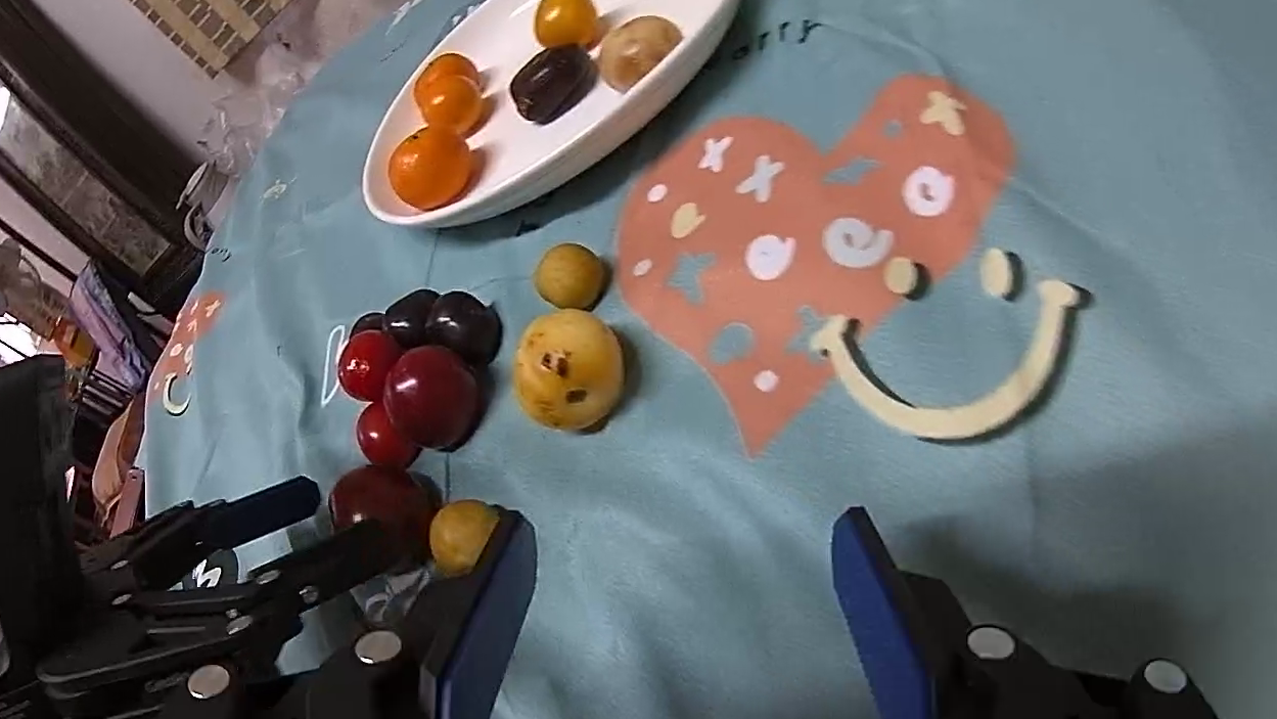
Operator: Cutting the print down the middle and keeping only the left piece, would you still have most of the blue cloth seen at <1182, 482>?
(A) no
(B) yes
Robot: A
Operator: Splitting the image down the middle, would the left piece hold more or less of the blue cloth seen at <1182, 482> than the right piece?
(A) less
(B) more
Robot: A
